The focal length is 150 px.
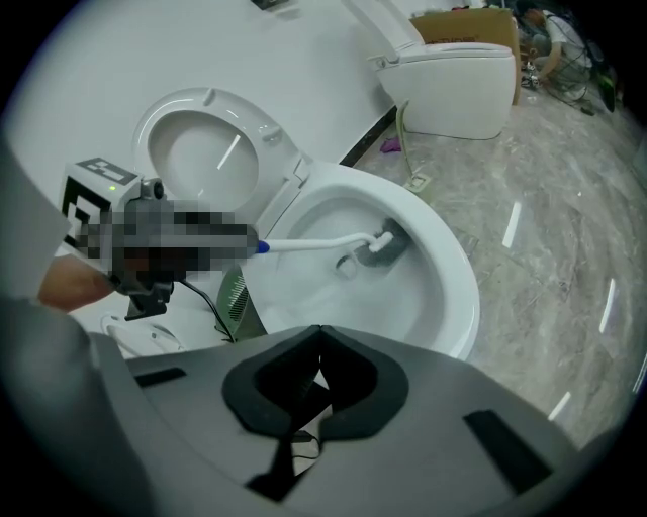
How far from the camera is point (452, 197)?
0.489 m

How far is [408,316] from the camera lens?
0.238 m

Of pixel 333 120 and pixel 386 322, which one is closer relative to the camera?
pixel 386 322

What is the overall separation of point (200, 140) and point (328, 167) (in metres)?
0.337

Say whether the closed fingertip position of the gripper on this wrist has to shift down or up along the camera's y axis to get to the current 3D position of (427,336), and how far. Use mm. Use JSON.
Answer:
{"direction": "down", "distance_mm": 44}

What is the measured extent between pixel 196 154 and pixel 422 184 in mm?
714

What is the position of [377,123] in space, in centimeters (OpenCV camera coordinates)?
(37.1, -88.2, 81.4)

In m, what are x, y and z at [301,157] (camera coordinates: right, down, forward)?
(-0.052, -0.246, 0.347)

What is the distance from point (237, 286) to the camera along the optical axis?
0.752 m

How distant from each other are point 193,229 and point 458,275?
0.871 feet

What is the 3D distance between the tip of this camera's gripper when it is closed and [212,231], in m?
0.123

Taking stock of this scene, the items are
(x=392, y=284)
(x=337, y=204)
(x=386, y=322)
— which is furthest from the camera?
(x=337, y=204)

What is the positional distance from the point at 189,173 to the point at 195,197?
68 millimetres

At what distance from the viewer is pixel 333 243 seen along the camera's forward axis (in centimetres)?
21.6

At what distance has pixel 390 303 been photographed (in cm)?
29.2

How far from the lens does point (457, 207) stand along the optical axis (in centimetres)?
46.7

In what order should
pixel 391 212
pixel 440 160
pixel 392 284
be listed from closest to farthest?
pixel 391 212 < pixel 392 284 < pixel 440 160

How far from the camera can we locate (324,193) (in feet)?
1.129

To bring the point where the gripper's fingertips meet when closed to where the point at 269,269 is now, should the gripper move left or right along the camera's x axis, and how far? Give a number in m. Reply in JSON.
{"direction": "left", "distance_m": 0.125}

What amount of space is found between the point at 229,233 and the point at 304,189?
0.923 feet

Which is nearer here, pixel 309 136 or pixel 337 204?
pixel 337 204

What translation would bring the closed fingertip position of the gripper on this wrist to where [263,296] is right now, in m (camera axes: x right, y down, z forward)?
(-0.121, 0.039, 0.207)

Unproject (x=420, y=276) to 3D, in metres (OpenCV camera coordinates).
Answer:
(0.162, 0.037, 0.229)

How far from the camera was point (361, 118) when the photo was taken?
752 millimetres

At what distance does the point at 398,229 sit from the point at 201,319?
0.849m

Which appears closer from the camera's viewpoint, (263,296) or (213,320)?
(263,296)

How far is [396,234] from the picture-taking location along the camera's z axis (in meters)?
0.254
